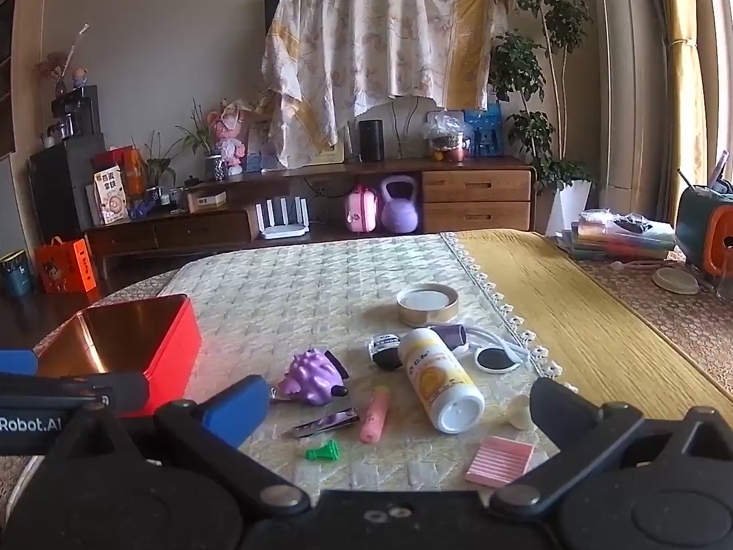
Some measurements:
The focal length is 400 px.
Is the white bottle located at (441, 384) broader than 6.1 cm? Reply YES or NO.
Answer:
NO.
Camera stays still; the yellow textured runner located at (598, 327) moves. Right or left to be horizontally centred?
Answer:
Left.
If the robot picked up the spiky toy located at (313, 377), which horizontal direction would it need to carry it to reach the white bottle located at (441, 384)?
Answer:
Right.
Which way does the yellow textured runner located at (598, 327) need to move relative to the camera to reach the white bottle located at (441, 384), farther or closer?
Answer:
Closer.
